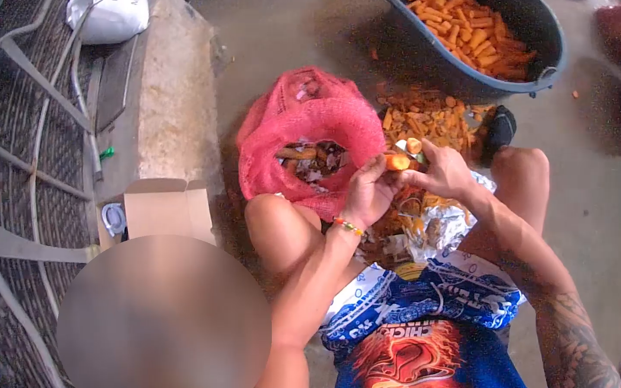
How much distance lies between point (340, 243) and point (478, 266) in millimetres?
268

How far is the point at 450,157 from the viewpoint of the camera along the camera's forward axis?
1.367 ft

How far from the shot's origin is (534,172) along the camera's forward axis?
344 mm

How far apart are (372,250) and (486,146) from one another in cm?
55.1

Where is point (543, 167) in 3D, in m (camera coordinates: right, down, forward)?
(0.409, -0.045, 0.332)

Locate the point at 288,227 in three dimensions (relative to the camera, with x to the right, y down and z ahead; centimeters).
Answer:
(-4.1, 6.0, 48.1)

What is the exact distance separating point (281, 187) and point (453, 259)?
1.665 ft

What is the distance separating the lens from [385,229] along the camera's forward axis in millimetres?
803

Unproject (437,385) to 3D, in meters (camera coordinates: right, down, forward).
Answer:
(0.151, 0.252, 0.246)

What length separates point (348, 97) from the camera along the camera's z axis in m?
0.714

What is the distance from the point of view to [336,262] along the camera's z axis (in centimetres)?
43.7

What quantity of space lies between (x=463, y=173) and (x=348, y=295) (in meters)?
0.308

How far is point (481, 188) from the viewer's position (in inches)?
14.99

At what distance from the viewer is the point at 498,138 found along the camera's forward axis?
754 mm

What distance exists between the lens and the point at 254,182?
2.564 feet

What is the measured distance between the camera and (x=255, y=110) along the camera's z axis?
0.770m
